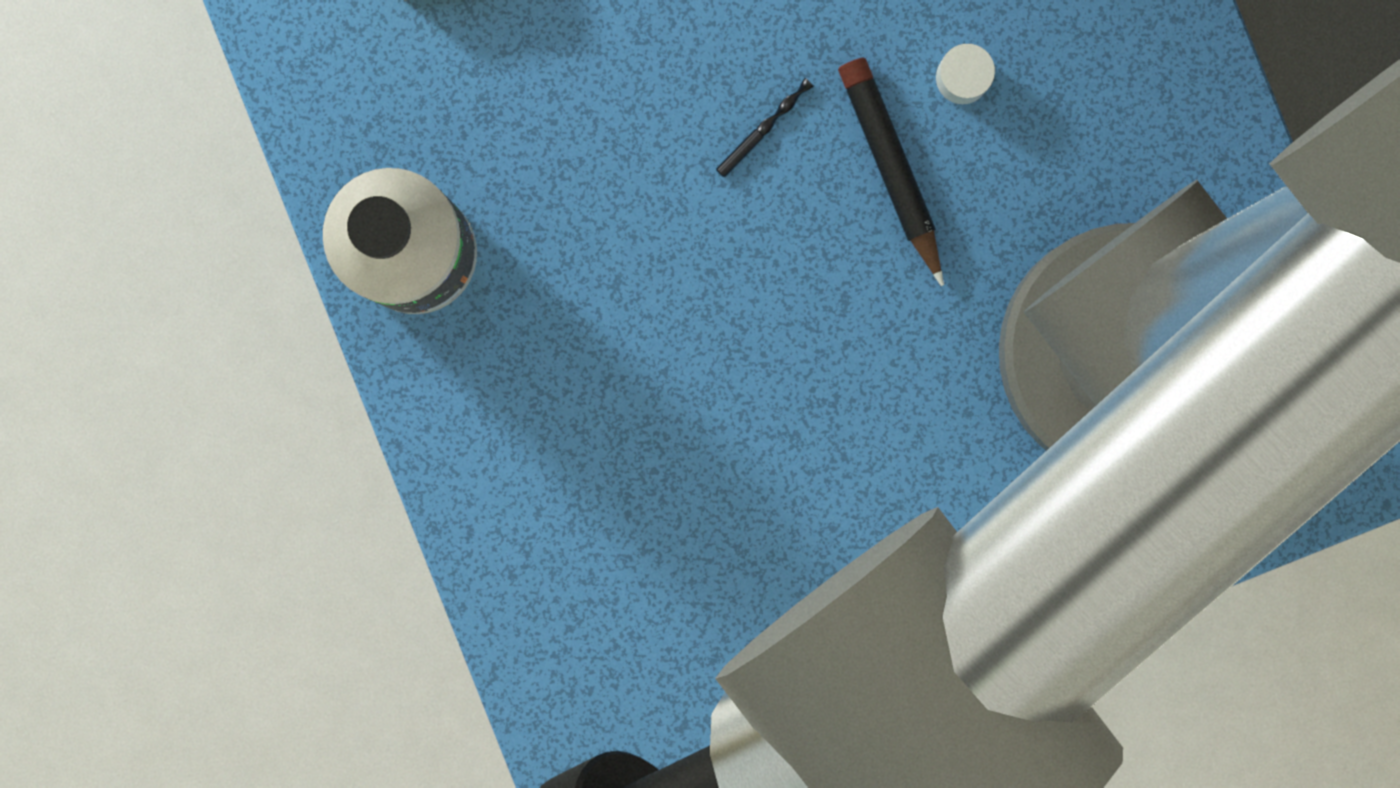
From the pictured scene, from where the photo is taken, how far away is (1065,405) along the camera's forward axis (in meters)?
1.392

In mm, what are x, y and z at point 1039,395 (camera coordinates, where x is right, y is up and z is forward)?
(182, -1, 1392)

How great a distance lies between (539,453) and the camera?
4.681 feet

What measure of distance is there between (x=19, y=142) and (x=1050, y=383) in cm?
123.3

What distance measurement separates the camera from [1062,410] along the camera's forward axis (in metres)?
1.392

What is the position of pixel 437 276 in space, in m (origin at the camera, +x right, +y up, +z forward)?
(-0.133, 0.059, 1.311)

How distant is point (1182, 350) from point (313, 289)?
1493 mm

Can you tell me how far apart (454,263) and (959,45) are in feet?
0.992

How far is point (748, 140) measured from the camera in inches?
56.04

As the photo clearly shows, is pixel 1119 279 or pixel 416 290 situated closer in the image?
pixel 1119 279

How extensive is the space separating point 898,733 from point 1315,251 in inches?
8.75

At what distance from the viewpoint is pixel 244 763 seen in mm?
2298

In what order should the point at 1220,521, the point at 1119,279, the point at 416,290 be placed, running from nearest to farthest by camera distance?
1. the point at 1220,521
2. the point at 1119,279
3. the point at 416,290

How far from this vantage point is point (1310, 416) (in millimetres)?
881

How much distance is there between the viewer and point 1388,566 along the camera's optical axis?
2.300m

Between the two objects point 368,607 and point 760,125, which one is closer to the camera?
point 760,125

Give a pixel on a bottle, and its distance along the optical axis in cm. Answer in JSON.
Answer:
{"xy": [399, 241], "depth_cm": 126.4}

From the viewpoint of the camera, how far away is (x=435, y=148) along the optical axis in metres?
1.431
